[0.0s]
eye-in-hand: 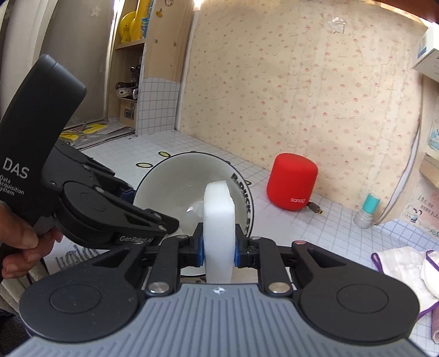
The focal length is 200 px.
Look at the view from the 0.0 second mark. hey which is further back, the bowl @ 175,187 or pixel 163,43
pixel 163,43

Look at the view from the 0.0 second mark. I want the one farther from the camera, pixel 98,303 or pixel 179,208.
pixel 179,208

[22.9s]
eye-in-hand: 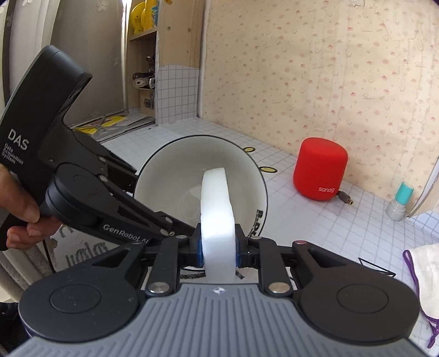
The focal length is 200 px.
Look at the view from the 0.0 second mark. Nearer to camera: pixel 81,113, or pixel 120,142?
pixel 120,142

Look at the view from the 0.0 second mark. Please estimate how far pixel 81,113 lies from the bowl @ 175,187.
561 mm

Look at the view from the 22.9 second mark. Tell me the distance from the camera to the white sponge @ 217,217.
99 mm

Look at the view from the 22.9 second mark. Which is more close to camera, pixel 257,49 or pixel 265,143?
pixel 257,49

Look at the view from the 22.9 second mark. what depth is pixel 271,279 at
60 mm

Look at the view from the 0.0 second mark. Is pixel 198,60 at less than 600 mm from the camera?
yes

